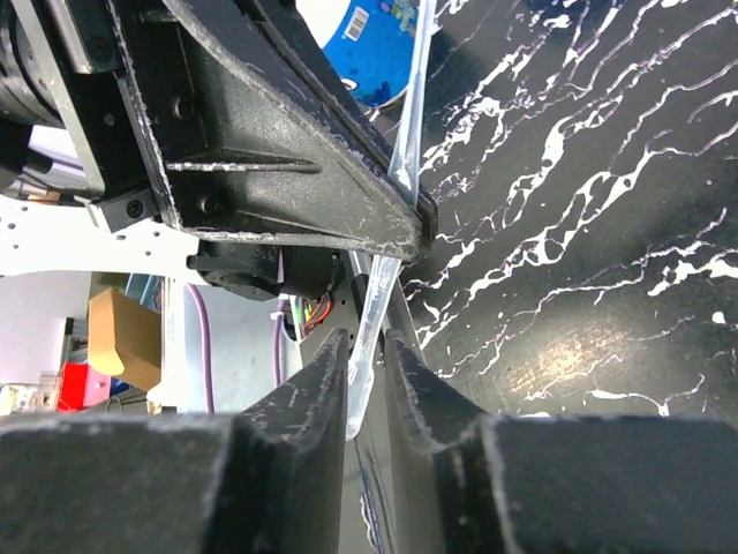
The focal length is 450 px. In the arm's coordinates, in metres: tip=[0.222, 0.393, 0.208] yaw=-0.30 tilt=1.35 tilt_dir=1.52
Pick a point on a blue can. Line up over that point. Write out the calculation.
Blue can: pixel (367, 43)
Where the gripper would land: (607, 390)
Error right in the picture ≈ -0.120 m
Error up in the picture ≈ 0.320 m
Picture right, in the arm's axes = (cos(yaw), sin(yaw)) = (cos(-0.30), sin(-0.30)) = (0.955, -0.296)
Picture up, in the arm's axes = (-sin(yaw), cos(yaw)) = (0.296, 0.955)
Move = error right × picture right + error up × picture up = -0.120 × (0.955, -0.296) + 0.320 × (0.296, 0.955) = (-0.020, 0.341) m
New position = tip + move = (0.222, 0.393) + (-0.020, 0.341) = (0.202, 0.734) m
Length of the move = √((-0.020)² + 0.341²) = 0.342 m
Lined up already (within 0.02 m)? 0.342 ≥ 0.02, so no
